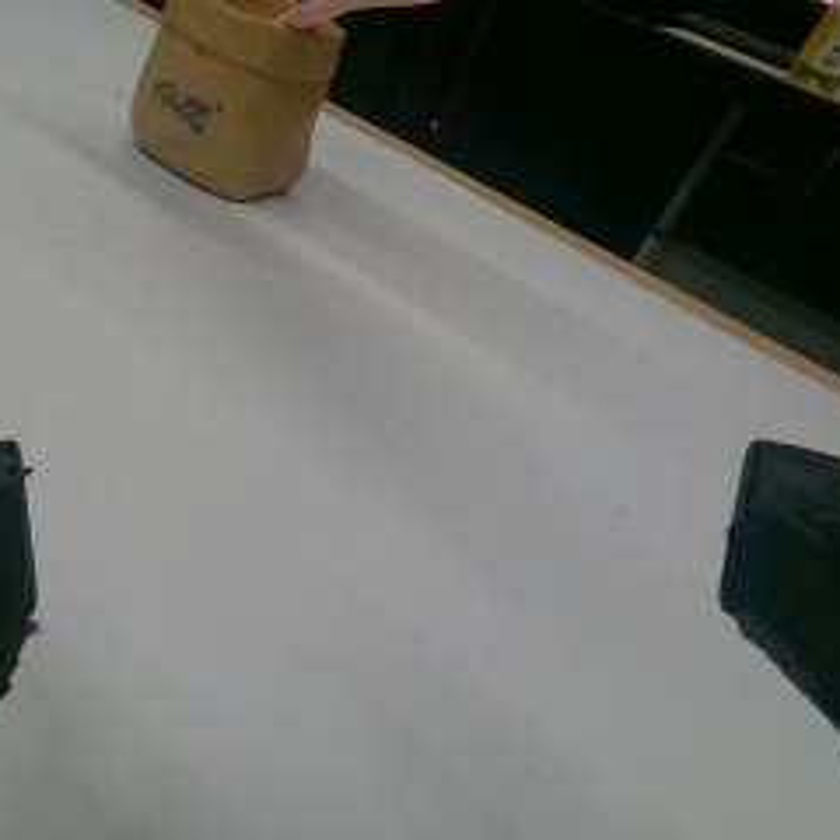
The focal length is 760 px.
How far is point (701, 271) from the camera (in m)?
1.582
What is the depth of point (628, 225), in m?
1.599
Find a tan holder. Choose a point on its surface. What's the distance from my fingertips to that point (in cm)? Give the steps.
Where the fingertips would meet: at (372, 478), depth ≈ 11.2 cm
Tan holder: at (239, 71), depth ≈ 31.2 cm
Forward = object depth - fingertip depth = 31.2 - 11.2 = 20.0 cm
Right of the fingertips ≈ -3.9 cm
Down from the fingertips ≈ -15.3 cm
Distance = √(forward² + right² + down²) = √(20.0² + (-3.9)² + (-15.3)²) = 25.5 cm
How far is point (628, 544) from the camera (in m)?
0.233
